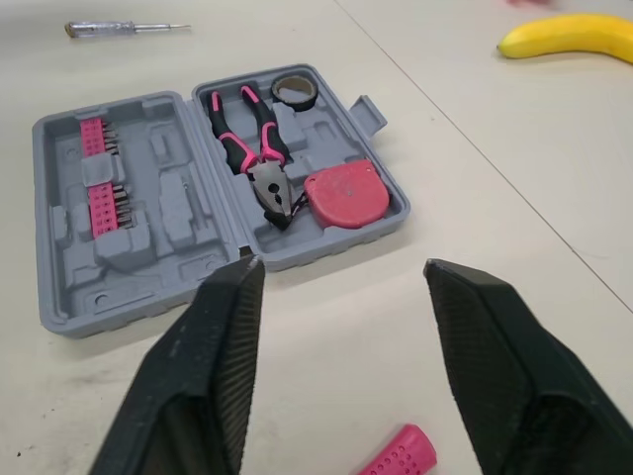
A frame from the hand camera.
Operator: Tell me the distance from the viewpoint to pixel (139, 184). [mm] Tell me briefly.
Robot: About 293 mm.
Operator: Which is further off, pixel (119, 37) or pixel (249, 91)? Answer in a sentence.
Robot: Pixel (119, 37) is deeper.
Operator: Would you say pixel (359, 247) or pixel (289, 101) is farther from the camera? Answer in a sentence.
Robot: Pixel (289, 101) sits farther back.
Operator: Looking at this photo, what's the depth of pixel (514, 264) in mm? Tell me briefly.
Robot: Roughly 281 mm from the viewpoint.
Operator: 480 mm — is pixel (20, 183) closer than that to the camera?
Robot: Yes.
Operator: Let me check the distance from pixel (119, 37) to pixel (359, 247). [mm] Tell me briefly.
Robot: Roughly 368 mm.
